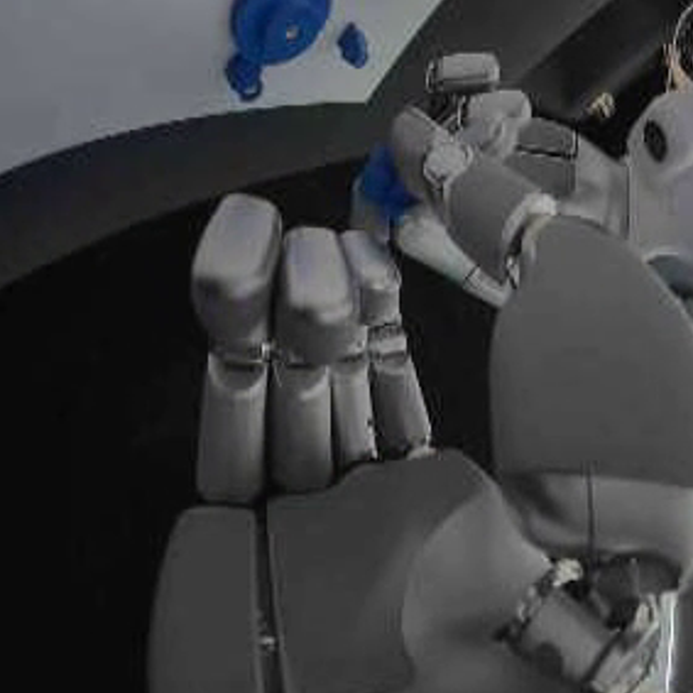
Q1. How far is the spot at [500, 40] from where the picture was taken?
A) 33.3 centimeters B) 15.2 centimeters
A1. A) 33.3 centimeters

Q2. Given the spot at [170, 197] and the spot at [199, 89], return the one closer to the camera.
A) the spot at [170, 197] B) the spot at [199, 89]
A2. B) the spot at [199, 89]

Q3. In terms of distance to the camera, which is greater: the spot at [194, 145] or the spot at [390, 94]?
A) the spot at [390, 94] B) the spot at [194, 145]
A3. A) the spot at [390, 94]

Q4. Determine the distance from the spot at [231, 118] to the spot at [155, 77].
A) 6.5 centimeters B) 4.4 centimeters C) 9.5 centimeters D) 3.0 centimeters
A4. C) 9.5 centimeters

